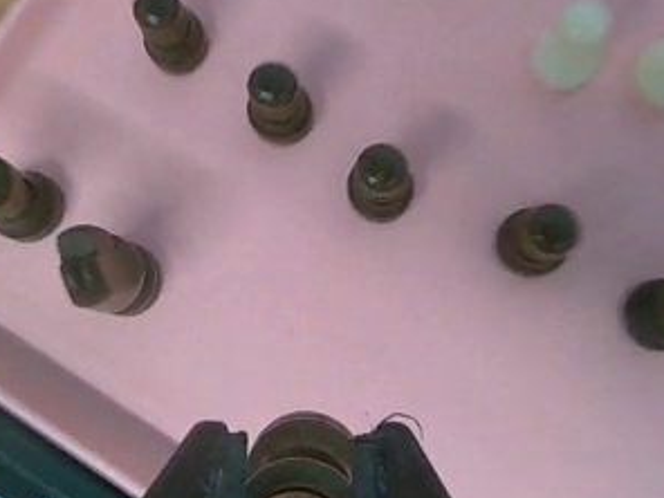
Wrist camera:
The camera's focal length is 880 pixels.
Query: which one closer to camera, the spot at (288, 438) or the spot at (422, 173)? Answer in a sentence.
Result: The nearer one is the spot at (288, 438).
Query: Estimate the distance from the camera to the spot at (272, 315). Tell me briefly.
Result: Approximately 204 millimeters.
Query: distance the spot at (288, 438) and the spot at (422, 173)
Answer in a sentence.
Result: It comes to 109 millimeters.
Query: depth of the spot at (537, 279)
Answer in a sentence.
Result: I'd estimate 204 millimeters.
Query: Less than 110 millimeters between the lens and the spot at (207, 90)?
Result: no
